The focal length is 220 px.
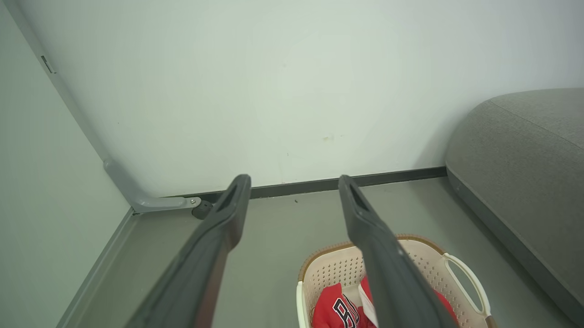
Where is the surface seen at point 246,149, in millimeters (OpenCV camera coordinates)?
(-136, -74, 635)

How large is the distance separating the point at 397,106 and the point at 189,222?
27.58 inches

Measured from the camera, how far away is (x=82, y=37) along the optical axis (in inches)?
16.78

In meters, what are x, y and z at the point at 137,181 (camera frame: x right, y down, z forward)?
(-0.483, 0.022, 0.671)

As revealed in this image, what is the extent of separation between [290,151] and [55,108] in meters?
0.562

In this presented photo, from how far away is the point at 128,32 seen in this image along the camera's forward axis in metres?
0.434

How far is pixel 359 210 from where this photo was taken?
0.304ft

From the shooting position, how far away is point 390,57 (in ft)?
1.684

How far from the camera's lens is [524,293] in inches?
18.33

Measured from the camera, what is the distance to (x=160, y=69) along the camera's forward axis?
48.7cm

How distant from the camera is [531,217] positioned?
0.426 meters

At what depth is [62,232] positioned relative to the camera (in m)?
0.458

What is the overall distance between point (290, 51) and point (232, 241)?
50.5 cm

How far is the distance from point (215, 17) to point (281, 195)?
512mm

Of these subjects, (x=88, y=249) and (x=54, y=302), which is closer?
(x=54, y=302)

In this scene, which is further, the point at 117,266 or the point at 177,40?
the point at 117,266

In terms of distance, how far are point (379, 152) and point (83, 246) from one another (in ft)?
2.725

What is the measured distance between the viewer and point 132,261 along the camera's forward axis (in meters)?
0.595

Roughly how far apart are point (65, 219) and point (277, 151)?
52.7 centimetres

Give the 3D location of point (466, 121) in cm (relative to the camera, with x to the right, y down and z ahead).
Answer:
(46.2, -14.4, 57.9)
